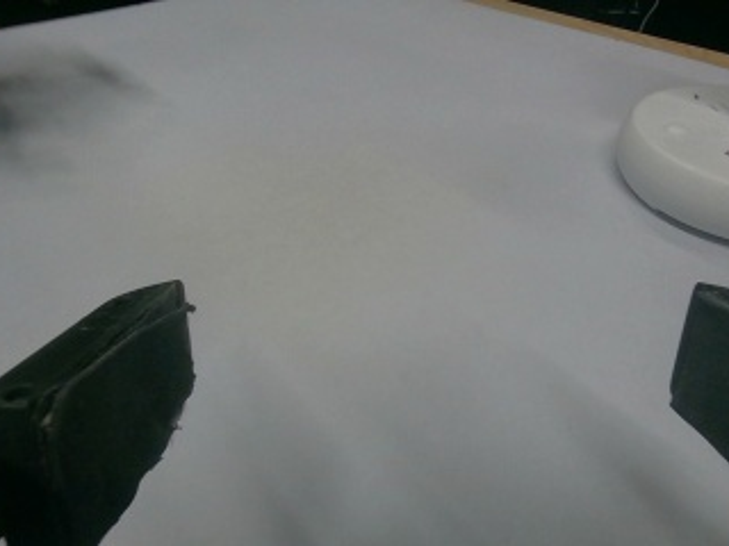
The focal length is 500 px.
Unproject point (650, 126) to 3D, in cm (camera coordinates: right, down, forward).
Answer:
(14.0, -7.2, 23.6)

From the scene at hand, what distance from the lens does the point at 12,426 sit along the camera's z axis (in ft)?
0.182

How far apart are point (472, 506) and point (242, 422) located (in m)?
0.075

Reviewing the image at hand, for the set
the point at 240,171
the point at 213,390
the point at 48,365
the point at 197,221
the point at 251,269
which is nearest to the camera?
the point at 48,365

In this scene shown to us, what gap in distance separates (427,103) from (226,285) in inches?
7.68

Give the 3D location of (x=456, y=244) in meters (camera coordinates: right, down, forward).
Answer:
(0.041, -0.013, 0.222)

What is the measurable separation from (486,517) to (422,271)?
10.1 cm

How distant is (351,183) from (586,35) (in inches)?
11.69

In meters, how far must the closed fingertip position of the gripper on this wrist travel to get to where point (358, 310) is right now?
0.084

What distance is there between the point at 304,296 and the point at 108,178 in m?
0.147

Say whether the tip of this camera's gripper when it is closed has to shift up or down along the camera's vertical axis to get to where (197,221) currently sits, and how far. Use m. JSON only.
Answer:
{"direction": "up", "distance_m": 0.031}

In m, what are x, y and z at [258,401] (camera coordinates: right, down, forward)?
(-0.035, 0.043, 0.166)

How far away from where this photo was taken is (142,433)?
0.240ft

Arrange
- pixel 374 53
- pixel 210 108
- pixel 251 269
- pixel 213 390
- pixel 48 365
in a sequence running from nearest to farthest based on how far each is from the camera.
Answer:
pixel 48 365, pixel 213 390, pixel 251 269, pixel 210 108, pixel 374 53

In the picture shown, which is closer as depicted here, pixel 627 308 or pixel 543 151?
pixel 627 308

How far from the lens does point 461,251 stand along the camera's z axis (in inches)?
8.58

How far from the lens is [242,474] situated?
148mm

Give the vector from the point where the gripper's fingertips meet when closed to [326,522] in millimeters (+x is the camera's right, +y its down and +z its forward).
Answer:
(-23, 63, 25)

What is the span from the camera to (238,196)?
254 millimetres

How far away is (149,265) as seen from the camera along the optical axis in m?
0.218

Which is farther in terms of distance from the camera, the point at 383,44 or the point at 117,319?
the point at 383,44

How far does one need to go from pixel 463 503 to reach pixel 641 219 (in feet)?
0.540

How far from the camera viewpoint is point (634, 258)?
211mm

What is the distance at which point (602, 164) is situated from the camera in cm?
26.6

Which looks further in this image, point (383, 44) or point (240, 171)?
point (383, 44)

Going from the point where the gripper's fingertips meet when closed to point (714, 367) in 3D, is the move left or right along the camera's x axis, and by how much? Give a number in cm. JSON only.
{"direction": "right", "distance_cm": 4.4}

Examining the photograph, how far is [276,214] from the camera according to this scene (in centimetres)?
24.2
